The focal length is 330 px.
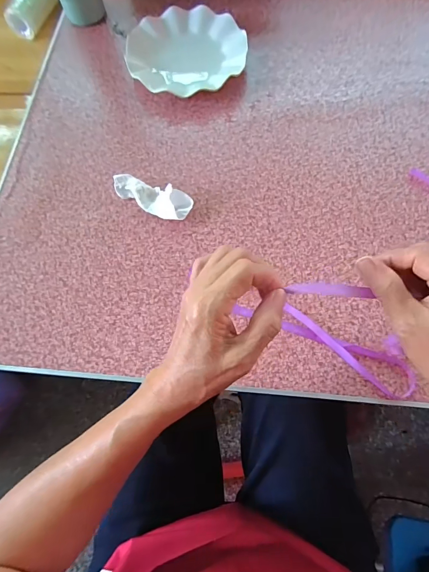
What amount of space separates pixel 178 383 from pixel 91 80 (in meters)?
0.510

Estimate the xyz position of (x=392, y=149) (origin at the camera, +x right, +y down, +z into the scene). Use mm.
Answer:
(247, -189, 460)

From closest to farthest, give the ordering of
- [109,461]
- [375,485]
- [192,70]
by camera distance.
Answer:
[109,461] → [192,70] → [375,485]

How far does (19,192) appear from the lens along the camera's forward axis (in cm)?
46.0

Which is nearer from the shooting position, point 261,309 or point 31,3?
point 261,309

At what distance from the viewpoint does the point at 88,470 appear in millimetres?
264

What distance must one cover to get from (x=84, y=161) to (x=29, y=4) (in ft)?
1.076

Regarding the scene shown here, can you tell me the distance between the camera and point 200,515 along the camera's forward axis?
397mm

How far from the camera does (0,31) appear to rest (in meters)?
0.604

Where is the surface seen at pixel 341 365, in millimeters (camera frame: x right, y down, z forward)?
(140, 88, 360)

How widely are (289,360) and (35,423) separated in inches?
38.41

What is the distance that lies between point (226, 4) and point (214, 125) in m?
0.259

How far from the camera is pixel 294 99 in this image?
1.640 ft

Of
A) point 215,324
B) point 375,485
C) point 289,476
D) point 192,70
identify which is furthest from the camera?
point 375,485

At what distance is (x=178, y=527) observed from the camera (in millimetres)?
384

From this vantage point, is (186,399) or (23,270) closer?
(186,399)

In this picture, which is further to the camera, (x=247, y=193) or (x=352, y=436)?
(x=352, y=436)

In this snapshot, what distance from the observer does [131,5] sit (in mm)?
604

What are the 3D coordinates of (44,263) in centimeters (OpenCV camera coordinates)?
(-21.3, -2.8, 42.4)

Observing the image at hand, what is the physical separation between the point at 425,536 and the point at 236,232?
0.613m

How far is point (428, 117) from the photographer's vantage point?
1.561 feet

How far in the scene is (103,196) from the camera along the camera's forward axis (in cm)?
45.5

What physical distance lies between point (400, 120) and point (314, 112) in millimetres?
124
